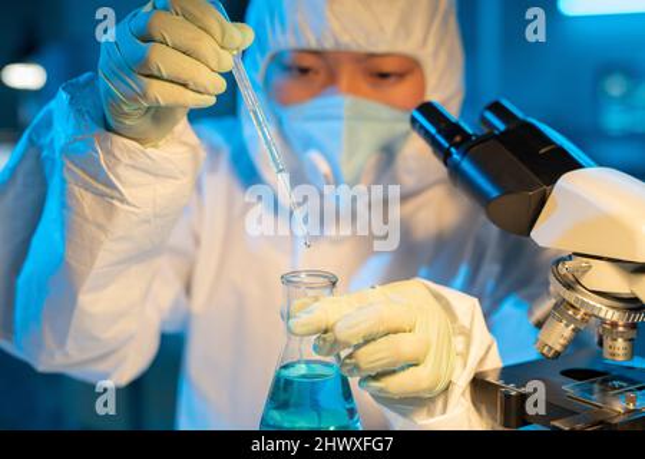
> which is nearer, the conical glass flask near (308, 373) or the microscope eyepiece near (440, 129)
the conical glass flask
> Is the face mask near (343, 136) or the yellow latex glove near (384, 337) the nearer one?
the yellow latex glove
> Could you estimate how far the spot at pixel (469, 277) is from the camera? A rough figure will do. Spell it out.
one thousand eighty-nine millimetres
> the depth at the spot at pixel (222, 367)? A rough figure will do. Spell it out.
one thousand one hundred seventeen millimetres
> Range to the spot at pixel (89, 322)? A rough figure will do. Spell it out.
nine hundred sixty-eight millimetres
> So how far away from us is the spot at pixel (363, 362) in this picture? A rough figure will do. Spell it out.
seven hundred eighty-seven millimetres
